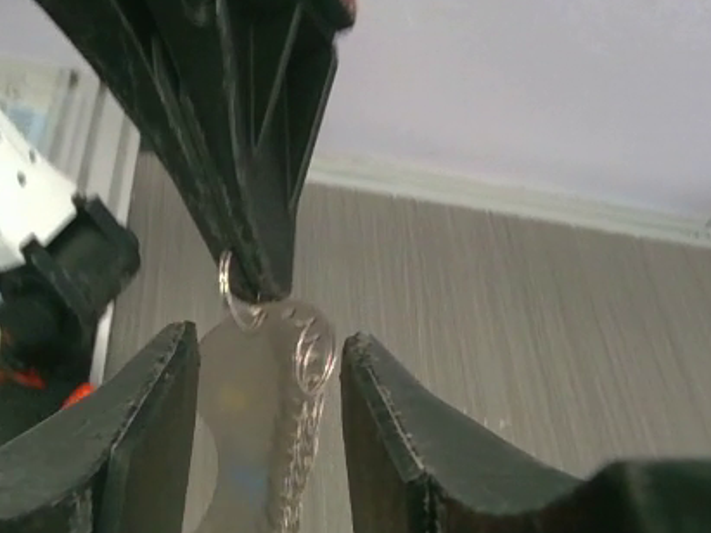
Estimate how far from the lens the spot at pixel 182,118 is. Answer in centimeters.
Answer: ~18.3 cm
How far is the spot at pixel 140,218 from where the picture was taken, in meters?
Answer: ~0.655 m
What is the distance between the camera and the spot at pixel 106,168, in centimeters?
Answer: ~67.3 cm
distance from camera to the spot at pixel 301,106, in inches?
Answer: ~8.7 in
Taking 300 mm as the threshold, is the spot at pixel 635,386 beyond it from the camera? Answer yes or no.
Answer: yes
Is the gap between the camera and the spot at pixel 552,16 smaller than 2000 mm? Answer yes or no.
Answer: yes
